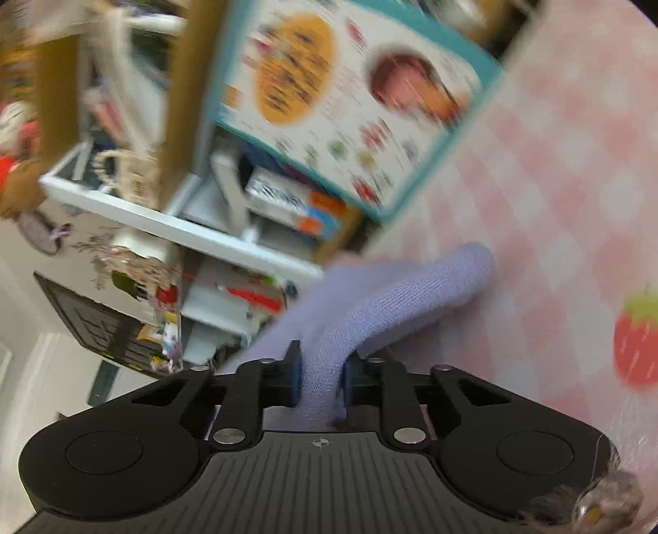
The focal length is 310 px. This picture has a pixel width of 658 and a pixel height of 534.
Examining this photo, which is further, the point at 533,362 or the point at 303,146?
the point at 303,146

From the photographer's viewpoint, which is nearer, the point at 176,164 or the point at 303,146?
the point at 303,146

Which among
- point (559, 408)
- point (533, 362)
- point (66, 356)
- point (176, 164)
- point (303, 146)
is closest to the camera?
point (559, 408)

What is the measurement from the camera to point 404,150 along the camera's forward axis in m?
0.304

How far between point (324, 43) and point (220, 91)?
0.499 feet

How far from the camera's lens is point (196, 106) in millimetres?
375

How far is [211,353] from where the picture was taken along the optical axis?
1.131 metres

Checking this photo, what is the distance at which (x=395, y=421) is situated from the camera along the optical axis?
0.061 m

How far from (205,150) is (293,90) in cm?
24.7

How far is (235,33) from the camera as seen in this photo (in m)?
0.267

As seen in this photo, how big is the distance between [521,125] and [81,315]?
2245 millimetres

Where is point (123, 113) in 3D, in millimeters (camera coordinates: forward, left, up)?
(270, 230, 191)

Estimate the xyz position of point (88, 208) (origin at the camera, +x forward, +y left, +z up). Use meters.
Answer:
(0.429, 0.415, 0.118)

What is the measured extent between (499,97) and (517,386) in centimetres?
24.5

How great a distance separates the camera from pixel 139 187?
0.413 meters

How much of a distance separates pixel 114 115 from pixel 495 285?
541 millimetres

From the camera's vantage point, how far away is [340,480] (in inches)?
1.79

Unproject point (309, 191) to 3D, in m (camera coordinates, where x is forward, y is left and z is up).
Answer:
(0.451, 0.014, 0.126)

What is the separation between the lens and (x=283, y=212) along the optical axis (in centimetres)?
44.1

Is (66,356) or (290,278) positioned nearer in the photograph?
(290,278)

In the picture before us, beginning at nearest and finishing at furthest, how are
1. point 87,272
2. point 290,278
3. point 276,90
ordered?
point 276,90
point 290,278
point 87,272

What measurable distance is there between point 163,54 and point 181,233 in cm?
28.6

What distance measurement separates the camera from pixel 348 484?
0.145 ft
